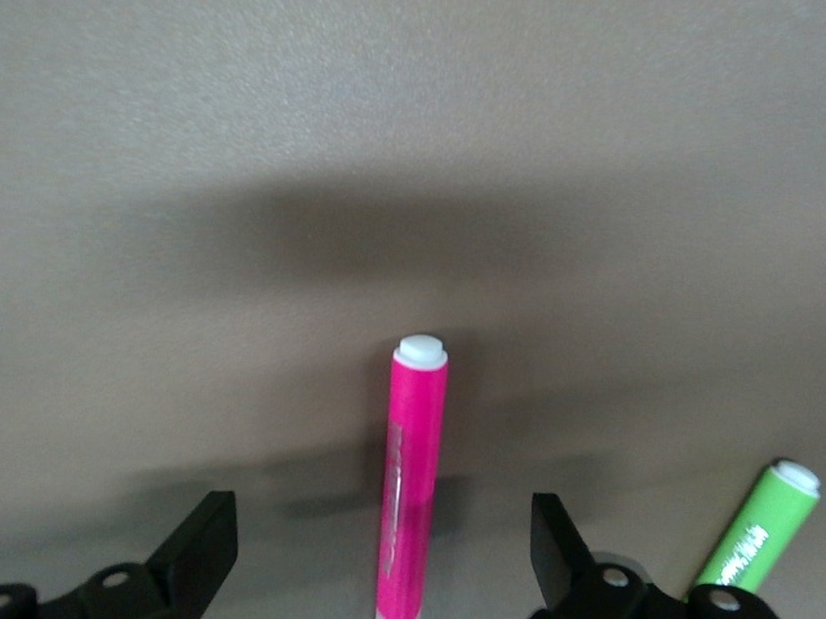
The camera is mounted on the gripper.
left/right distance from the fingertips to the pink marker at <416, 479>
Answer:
Right by 1.0 cm
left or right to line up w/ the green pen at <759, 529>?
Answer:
Right
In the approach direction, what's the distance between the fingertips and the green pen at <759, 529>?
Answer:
1.0 cm
